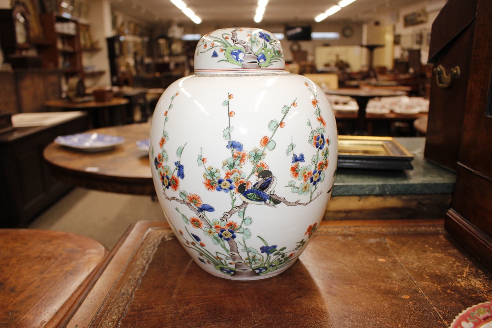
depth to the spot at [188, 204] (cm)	89.1
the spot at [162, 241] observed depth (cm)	107.9
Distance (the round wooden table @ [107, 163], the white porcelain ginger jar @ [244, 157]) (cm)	88.3
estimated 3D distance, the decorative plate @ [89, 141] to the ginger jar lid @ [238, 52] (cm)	106.2
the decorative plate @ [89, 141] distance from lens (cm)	181.1
